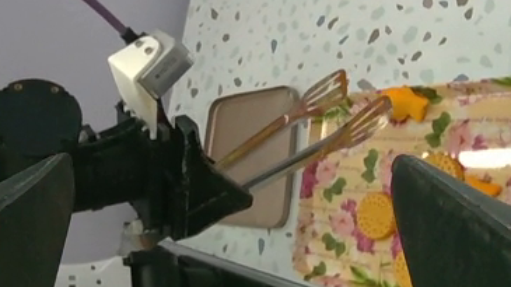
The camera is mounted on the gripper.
Query: Which of the image's two halves, left or right, should you print if you want the orange cookie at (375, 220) in the print?
Result: Right.
Query: Which side of the frame should the arm head for if it wants to touch the orange cookie: right or left?
Result: Right.
